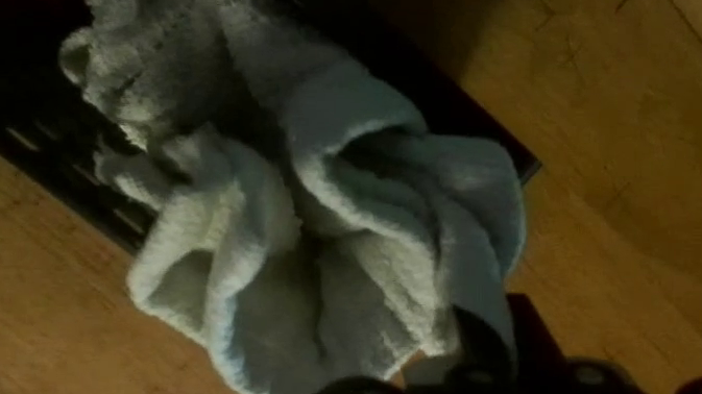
How far away does the point at <587, 308> sit from the point where this was shot, in m? Format: JSON -> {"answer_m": 0.332}
What's nearer the camera in this picture, the point at <494, 41> or the point at <208, 83>? Format: JSON -> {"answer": "point at <208, 83>"}
what's the real distance the point at <669, 262> to the point at <494, 41>
Use m. Format: JSON -> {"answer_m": 0.123}
